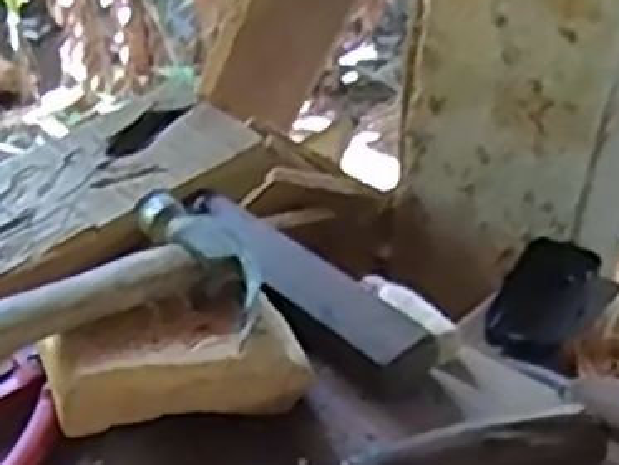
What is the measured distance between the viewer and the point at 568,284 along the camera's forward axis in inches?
31.78

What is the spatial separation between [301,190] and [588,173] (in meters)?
0.20

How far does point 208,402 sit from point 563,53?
36.7cm

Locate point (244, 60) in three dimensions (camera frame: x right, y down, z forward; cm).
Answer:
(-6.4, -16.2, 102.4)

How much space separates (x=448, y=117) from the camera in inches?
33.83

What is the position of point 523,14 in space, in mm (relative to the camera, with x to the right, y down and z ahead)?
(138, -146, 774)

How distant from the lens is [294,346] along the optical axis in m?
0.58

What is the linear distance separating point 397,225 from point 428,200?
0.06 m

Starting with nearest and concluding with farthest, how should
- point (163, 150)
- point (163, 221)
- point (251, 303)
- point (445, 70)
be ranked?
point (251, 303)
point (163, 221)
point (163, 150)
point (445, 70)

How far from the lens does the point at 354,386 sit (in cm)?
60.5

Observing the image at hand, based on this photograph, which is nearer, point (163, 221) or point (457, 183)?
point (163, 221)

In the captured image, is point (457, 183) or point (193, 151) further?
point (457, 183)

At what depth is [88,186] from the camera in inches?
27.08

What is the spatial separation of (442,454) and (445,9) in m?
0.37

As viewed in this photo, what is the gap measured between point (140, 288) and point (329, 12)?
55.6 centimetres

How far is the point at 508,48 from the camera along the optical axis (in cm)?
79.2

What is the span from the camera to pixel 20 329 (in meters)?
0.52

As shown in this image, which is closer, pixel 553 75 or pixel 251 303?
pixel 251 303

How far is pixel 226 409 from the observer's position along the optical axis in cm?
56.8

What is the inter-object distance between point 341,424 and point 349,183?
1.065 ft

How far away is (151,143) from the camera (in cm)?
72.9

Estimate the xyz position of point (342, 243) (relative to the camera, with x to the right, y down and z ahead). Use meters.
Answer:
(0.027, 0.011, 1.000)

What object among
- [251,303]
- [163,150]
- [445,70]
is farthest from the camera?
[445,70]
